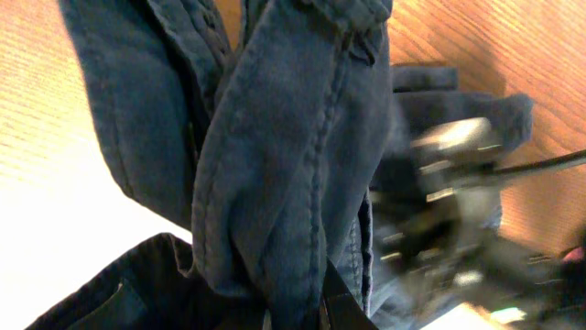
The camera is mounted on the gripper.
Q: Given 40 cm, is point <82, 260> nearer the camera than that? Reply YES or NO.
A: YES
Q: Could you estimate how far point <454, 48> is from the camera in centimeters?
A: 30.1
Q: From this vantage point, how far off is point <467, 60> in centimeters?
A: 30.9
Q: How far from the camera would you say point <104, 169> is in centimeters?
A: 23.3
